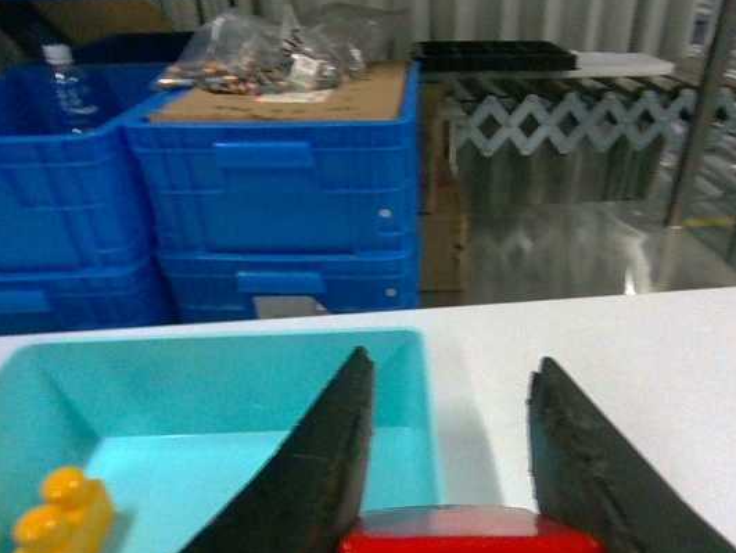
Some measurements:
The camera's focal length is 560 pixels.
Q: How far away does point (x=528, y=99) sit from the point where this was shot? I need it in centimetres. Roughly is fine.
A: Looks like 146 cm.
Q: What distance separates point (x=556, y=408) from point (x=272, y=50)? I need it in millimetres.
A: 811 mm or so.
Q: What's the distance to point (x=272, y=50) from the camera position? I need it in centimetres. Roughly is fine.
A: About 80 cm.
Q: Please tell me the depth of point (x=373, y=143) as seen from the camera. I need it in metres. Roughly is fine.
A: Its depth is about 0.61 m.
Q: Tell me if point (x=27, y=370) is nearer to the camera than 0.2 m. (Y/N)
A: N
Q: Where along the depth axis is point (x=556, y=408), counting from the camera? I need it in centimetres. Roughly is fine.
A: Maybe 8 cm.
